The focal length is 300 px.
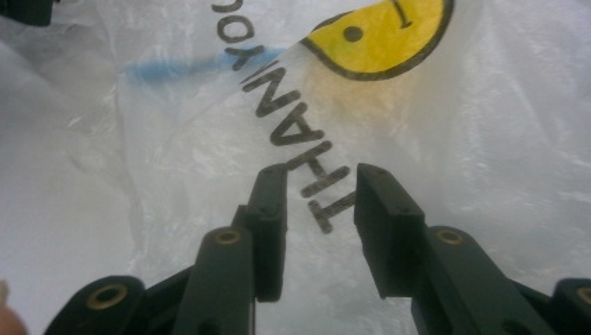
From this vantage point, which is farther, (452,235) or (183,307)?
(452,235)

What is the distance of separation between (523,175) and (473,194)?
0.101ft

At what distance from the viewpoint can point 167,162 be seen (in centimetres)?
19.2

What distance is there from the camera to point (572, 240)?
0.141m

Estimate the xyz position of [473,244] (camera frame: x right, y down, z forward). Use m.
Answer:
(0.040, 0.017, 0.067)

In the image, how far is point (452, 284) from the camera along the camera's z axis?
0.055 meters

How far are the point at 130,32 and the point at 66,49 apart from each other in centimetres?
6.0

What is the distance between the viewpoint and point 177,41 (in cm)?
25.6

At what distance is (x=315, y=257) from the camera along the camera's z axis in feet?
0.493

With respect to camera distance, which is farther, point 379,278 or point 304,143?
point 304,143

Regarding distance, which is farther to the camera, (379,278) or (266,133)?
(266,133)

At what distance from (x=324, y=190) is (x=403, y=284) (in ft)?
0.308

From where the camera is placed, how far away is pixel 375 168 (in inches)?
4.08

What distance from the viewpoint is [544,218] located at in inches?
5.74

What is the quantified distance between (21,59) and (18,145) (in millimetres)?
110

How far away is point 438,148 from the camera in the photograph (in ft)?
0.551

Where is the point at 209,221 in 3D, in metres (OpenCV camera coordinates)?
(-0.047, 0.030, 0.167)
